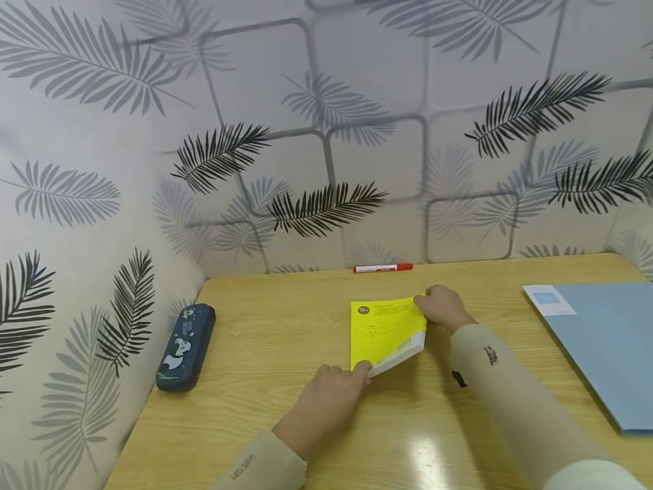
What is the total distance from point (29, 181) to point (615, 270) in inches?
42.33

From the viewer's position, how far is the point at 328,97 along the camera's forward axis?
64.5 cm

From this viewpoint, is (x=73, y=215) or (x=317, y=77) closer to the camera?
(x=73, y=215)

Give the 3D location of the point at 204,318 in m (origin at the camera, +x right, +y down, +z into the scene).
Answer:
(-0.267, 0.177, 0.756)

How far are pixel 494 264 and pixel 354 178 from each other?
398 mm

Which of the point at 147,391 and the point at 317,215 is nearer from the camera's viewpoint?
the point at 147,391

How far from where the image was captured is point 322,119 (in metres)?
0.671

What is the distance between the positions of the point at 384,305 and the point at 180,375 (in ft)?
1.408

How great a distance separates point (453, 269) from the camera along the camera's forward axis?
83.9cm

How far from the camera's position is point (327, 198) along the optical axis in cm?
78.0

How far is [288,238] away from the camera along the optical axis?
0.853 metres

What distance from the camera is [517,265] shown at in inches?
32.12

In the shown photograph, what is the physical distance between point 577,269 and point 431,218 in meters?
0.334

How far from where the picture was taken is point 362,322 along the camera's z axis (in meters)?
0.723

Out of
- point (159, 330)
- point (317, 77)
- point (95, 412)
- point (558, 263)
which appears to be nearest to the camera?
point (95, 412)

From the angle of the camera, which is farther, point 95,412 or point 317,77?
point 317,77

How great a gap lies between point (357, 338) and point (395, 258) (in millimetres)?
264

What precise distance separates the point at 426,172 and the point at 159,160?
1.808ft

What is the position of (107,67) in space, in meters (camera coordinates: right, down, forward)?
(-0.370, -0.332, 0.583)

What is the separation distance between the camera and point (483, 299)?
74.0cm

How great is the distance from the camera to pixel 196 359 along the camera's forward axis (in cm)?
67.4

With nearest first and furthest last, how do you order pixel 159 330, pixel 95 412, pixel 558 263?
1. pixel 95 412
2. pixel 159 330
3. pixel 558 263

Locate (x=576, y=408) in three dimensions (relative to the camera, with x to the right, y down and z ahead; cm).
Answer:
(36.9, 26.7, 53.3)
